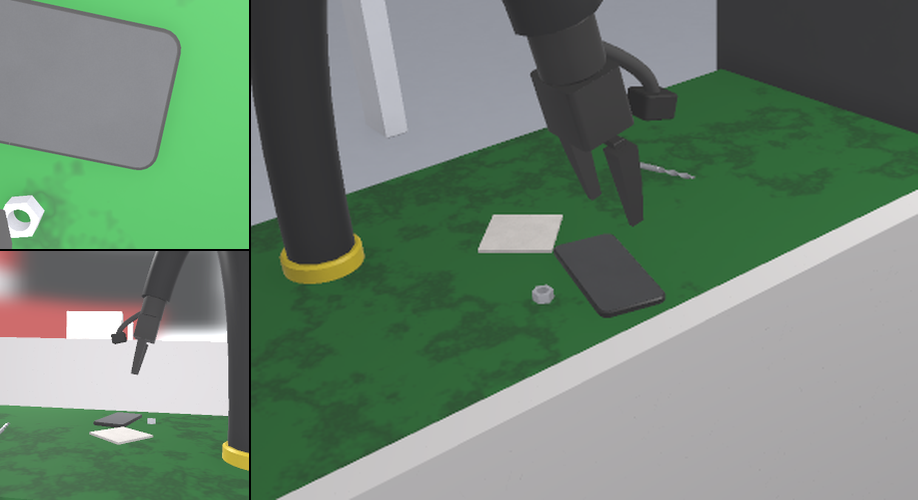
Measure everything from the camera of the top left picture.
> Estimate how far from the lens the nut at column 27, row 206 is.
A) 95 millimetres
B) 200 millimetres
B) 200 millimetres
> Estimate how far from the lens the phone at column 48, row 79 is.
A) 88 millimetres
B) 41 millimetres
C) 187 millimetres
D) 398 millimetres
C) 187 millimetres
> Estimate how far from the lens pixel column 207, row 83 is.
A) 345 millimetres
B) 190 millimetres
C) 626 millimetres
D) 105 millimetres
B) 190 millimetres
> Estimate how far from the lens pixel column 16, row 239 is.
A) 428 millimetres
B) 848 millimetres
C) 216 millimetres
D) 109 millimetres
C) 216 millimetres
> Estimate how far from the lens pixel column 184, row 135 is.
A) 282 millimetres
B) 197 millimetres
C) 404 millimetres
B) 197 millimetres
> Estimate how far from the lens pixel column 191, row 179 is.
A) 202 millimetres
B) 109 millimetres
A) 202 millimetres
